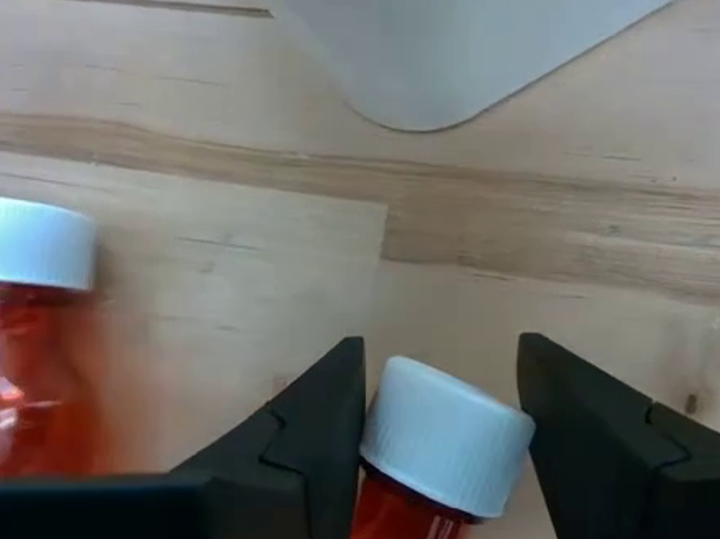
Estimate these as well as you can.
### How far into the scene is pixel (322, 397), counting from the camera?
7.8 centimetres

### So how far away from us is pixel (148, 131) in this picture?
14.3 centimetres

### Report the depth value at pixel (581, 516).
7.7 centimetres

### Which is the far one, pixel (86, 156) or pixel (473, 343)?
Pixel (86, 156)

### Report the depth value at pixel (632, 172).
12.0 centimetres

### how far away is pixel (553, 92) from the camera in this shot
12.4 centimetres

